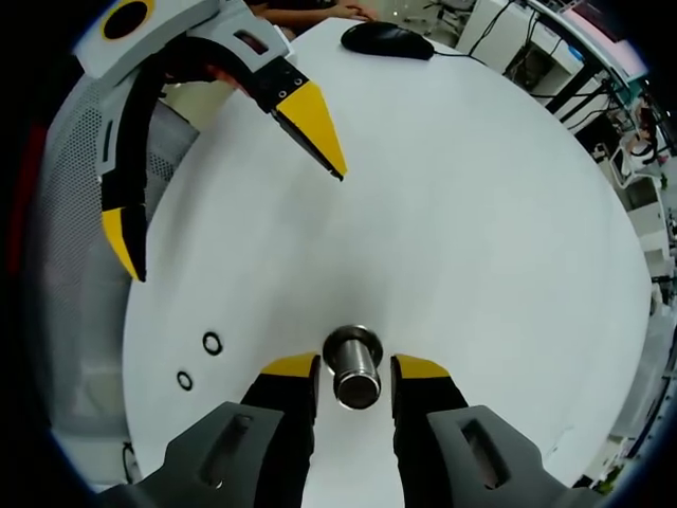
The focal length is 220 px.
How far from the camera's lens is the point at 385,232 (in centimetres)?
15.1

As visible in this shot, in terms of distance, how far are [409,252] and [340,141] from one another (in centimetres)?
10.1

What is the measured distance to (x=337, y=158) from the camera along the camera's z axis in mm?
96

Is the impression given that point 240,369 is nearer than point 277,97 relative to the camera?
No

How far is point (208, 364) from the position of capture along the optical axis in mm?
137

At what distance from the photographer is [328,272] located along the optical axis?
147 mm

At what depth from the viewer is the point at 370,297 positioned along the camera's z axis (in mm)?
145

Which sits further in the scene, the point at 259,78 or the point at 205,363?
the point at 205,363

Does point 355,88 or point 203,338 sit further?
point 355,88

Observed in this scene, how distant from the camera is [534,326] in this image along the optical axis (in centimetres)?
14.4

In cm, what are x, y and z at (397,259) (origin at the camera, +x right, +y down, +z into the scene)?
(3.4, 0.0, 14.9)

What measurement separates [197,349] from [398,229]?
0.179 meters

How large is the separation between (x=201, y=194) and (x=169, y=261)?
63 mm

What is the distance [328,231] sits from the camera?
0.150m

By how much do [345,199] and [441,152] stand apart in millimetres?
93

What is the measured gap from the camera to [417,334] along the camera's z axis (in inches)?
5.62

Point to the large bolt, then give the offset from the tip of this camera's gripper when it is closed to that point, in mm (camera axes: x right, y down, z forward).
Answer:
(355, 366), offset (0, -18, -42)

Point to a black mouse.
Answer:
[386,40]

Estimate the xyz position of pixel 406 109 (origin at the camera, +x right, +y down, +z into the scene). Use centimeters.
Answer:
(5.4, -13.5, 16.5)
